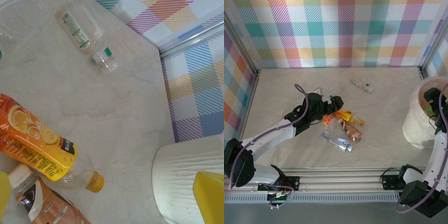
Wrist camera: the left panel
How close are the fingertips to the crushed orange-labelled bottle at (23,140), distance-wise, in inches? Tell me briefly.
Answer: Measured at the fingertips, my distance to the crushed orange-labelled bottle at (23,140) is 5.8 in.
